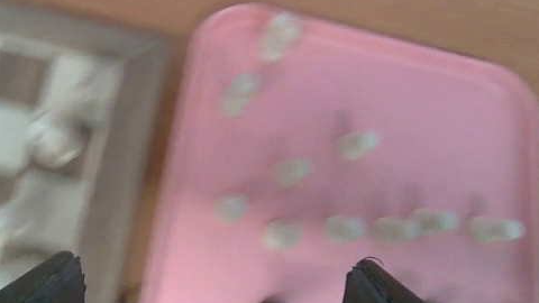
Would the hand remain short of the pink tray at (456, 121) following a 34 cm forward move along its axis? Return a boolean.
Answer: false
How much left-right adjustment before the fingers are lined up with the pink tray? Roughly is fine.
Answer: Just about 15 cm right.
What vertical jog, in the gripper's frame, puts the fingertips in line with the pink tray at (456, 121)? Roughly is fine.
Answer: It's 5 cm down in the gripper's frame.
